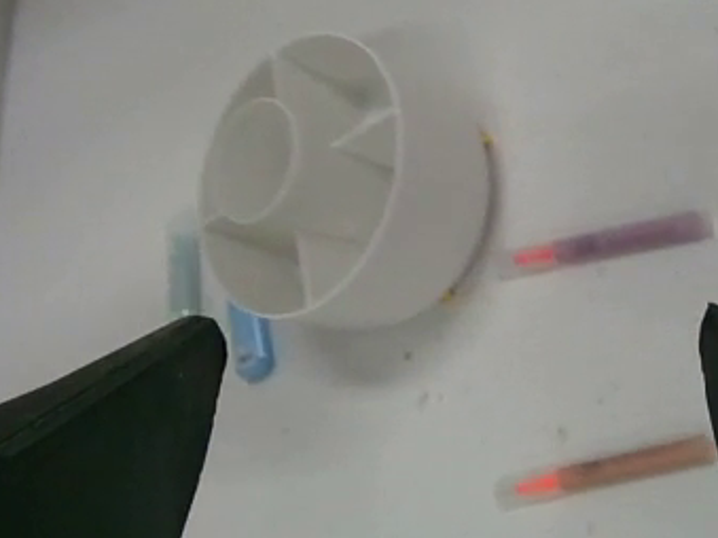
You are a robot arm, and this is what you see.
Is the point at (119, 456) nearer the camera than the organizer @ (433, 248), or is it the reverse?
Going with the point at (119, 456).

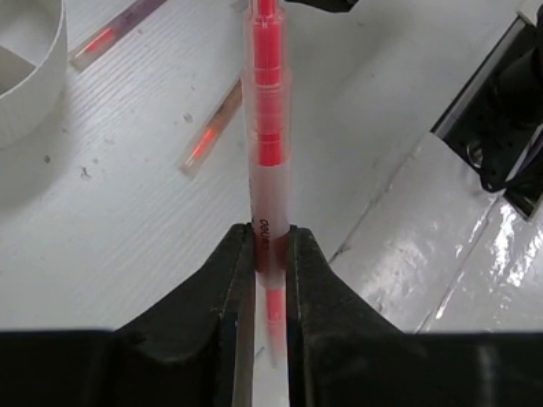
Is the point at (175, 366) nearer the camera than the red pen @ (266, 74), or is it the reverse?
Going with the point at (175, 366).

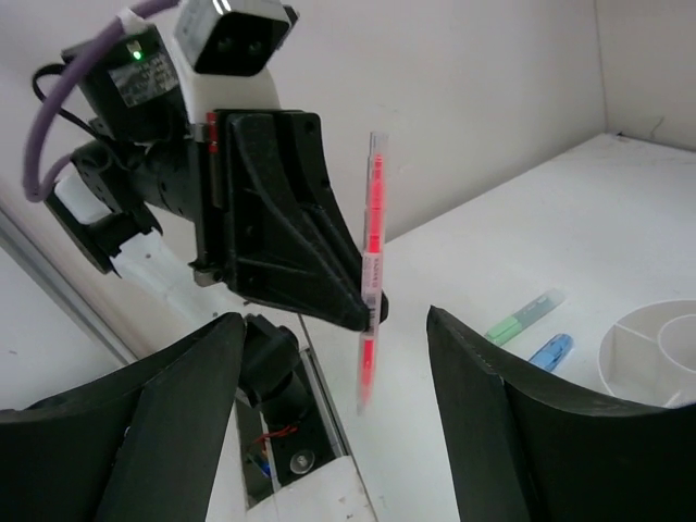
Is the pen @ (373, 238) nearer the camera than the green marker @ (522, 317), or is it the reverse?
Going with the pen.

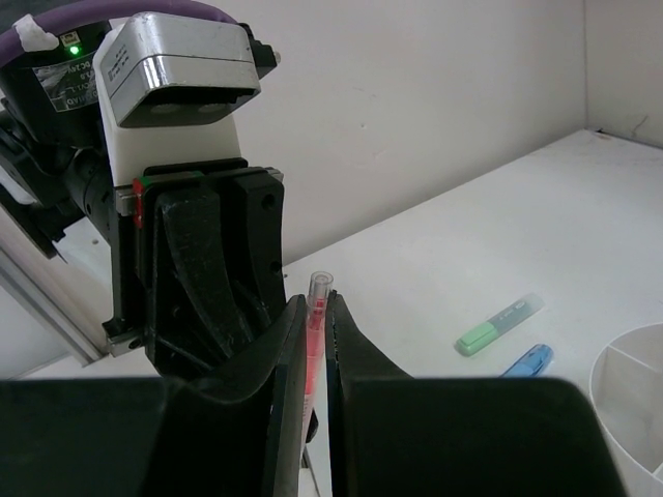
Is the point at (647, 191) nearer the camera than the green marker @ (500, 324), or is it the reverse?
Going with the green marker @ (500, 324).

